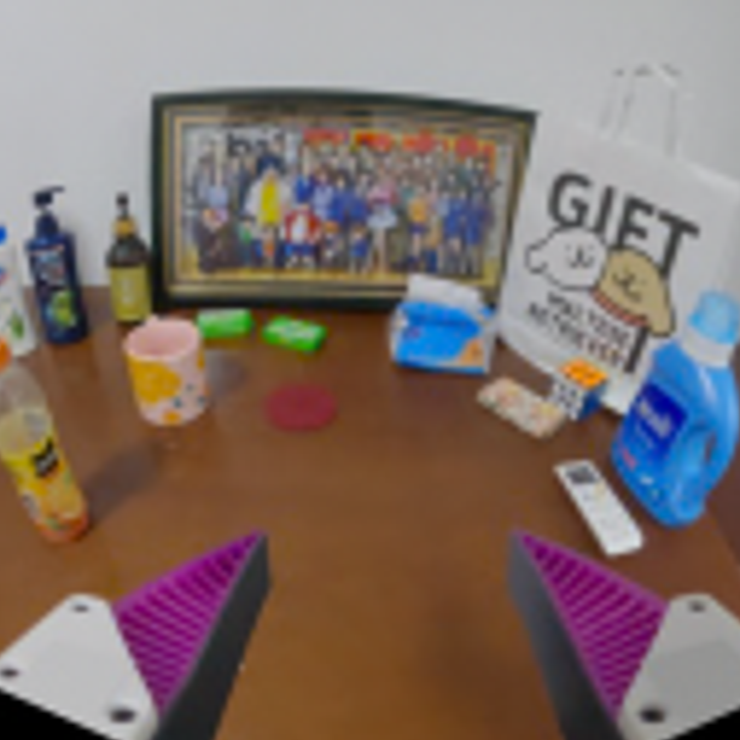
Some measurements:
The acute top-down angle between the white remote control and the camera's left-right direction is 80°.
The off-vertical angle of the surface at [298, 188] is 11°.
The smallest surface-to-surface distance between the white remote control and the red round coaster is 0.272 m.
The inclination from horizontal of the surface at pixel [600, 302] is 87°.
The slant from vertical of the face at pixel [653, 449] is 3°.
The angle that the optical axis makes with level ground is 34°.
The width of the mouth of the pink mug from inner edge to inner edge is 0.091 m.
